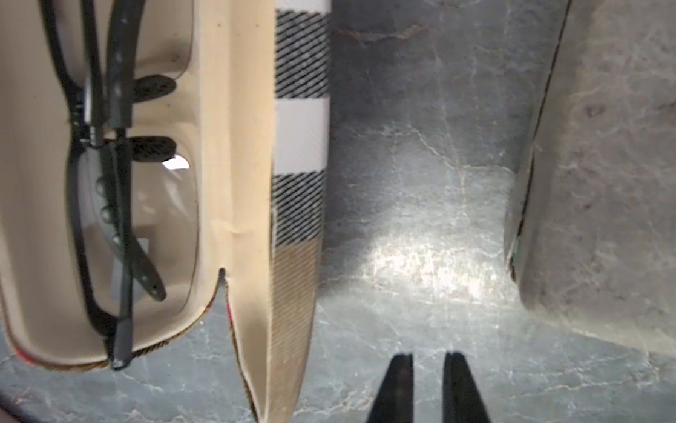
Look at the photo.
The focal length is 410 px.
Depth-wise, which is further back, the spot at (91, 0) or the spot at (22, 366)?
the spot at (22, 366)

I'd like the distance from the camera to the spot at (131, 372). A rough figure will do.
22 cm

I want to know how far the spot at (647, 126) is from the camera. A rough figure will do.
8 cm

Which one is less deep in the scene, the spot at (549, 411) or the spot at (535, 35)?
the spot at (535, 35)

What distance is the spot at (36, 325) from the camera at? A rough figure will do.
12 cm

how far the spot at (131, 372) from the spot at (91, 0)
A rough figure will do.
17 cm

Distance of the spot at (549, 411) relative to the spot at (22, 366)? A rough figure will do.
25 cm

